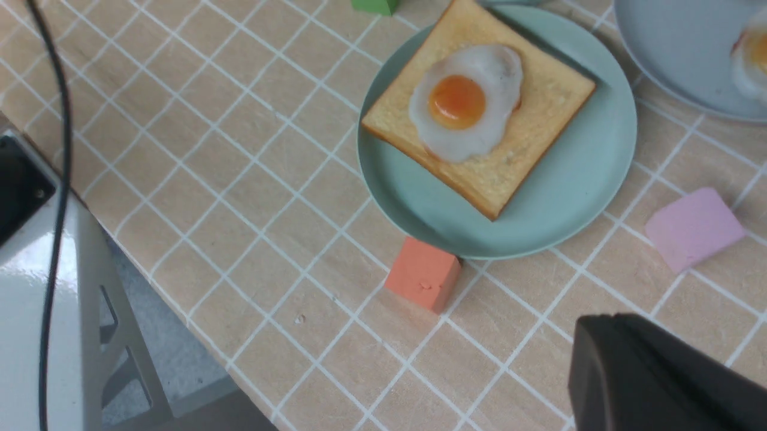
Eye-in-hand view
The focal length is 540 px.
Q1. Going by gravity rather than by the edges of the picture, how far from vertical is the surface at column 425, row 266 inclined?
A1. 86°

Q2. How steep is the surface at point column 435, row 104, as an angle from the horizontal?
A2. 15°

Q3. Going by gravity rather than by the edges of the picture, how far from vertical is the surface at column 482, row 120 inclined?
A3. 75°

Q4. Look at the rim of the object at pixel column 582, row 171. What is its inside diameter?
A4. 179 millimetres

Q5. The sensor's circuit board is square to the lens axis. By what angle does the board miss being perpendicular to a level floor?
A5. 68°

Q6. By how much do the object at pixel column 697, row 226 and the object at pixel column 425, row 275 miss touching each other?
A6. 114 millimetres

